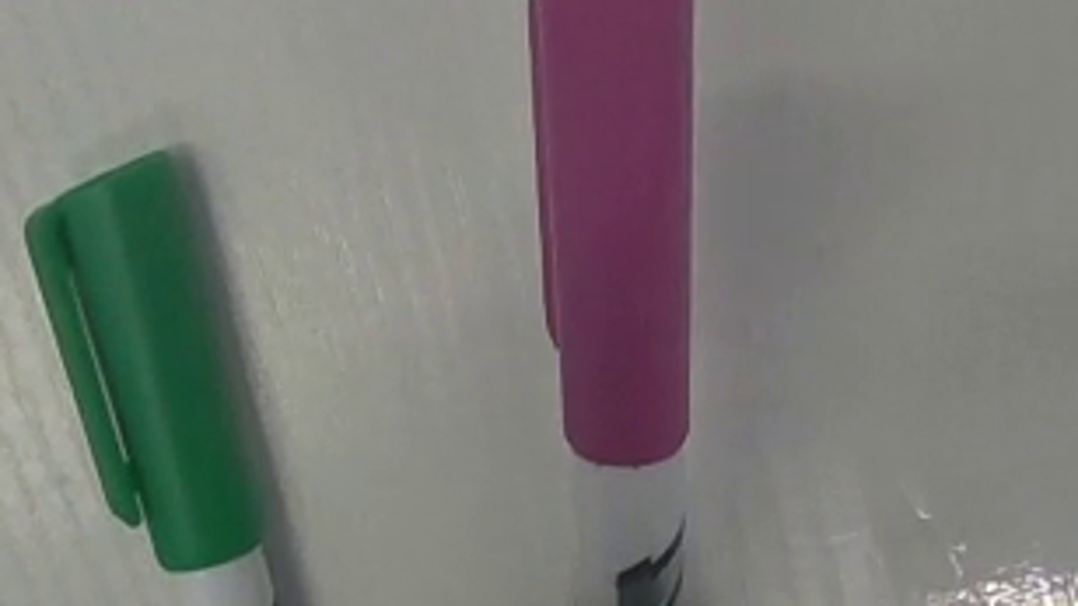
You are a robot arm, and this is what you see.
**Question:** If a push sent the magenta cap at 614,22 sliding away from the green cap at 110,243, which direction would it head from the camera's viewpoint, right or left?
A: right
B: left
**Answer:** A

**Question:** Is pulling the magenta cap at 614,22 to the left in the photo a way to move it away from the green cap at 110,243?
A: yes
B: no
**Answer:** B

